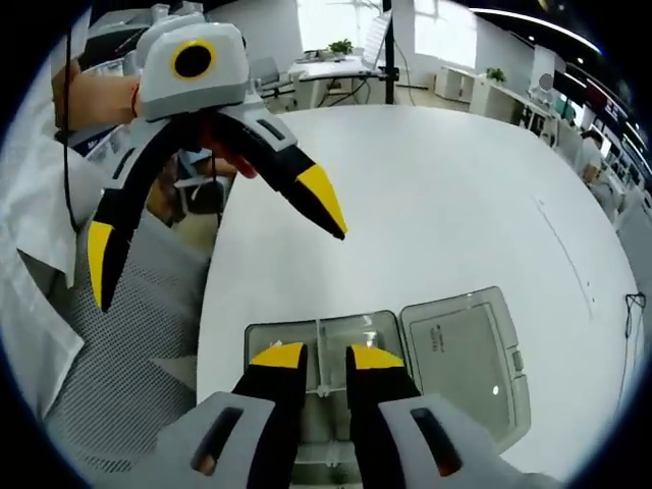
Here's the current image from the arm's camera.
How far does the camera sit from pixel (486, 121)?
~52.3 centimeters.
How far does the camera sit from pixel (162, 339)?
~16.9 centimeters.
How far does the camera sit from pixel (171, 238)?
~21.2 centimeters.
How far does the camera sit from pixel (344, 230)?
~13.4 centimeters.
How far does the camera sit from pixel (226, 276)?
~23.8 centimeters.
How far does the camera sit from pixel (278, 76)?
~274.4 centimeters.
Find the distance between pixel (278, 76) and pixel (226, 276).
~395.1 centimeters.
